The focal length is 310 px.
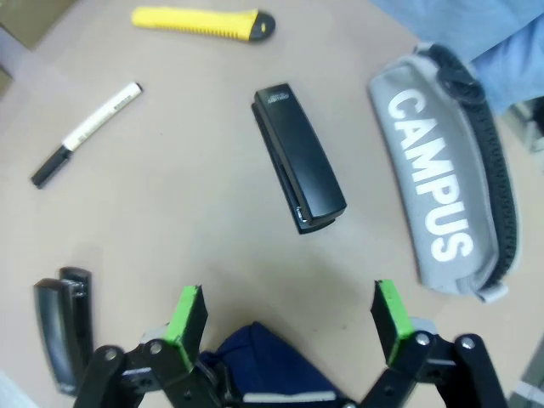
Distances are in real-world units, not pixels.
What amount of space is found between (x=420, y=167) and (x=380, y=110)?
66 millimetres

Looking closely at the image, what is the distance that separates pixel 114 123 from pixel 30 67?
0.509 ft

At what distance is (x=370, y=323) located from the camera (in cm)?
25.6

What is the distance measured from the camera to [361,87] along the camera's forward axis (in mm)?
276

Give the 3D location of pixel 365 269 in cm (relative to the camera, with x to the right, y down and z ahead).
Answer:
(8.2, 5.3, 26.0)

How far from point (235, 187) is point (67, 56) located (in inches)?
9.49

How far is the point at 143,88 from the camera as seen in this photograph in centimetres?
25.5

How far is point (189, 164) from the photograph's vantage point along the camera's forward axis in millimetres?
253

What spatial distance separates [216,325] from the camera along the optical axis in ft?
0.80

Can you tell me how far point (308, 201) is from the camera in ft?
0.68

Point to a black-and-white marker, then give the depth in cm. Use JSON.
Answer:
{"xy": [86, 135], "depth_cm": 24.3}

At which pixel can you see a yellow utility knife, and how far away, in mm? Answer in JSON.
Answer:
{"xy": [205, 20], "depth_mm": 256}

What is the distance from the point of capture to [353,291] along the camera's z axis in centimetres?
25.7

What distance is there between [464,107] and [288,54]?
0.559ft

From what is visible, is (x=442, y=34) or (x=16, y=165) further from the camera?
(x=442, y=34)

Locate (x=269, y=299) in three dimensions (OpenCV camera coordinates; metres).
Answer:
(-0.003, 0.075, 0.250)

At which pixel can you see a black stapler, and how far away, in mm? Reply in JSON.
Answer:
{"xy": [62, 332], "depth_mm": 192}

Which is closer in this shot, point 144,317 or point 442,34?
point 144,317

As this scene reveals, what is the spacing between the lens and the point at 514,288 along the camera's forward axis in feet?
0.91
